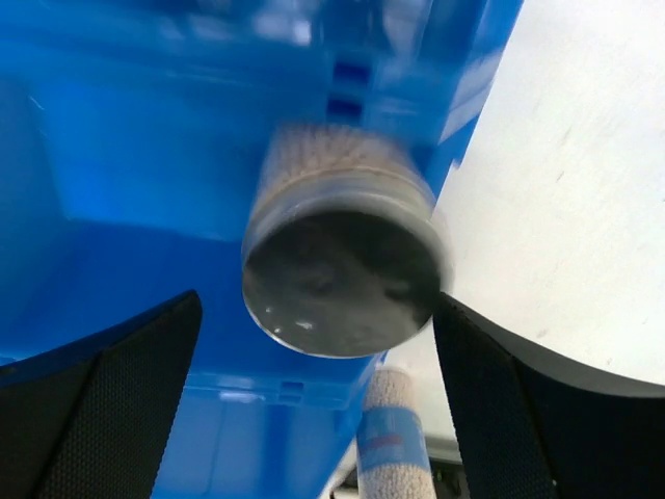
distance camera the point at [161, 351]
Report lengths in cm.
The depth is 11.7 cm.
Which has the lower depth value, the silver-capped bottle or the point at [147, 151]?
The silver-capped bottle sits closer.
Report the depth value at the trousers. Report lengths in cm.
I can't find the trousers in this picture.
